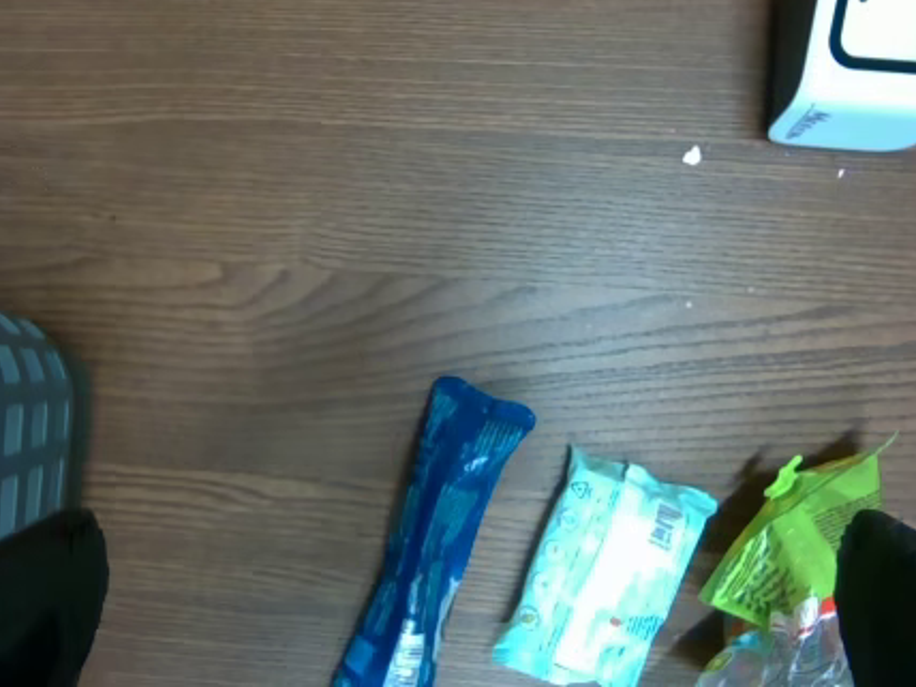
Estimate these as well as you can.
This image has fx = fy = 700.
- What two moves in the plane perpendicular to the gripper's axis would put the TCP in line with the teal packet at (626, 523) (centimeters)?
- You'd move 8.9cm right and 19.8cm down.
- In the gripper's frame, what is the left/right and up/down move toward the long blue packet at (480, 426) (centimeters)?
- You'd move 1.0cm right and 15.4cm down.
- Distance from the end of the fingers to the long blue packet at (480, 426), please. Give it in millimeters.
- The long blue packet at (480, 426) is 284mm away.
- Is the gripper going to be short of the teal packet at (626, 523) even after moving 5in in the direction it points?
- yes
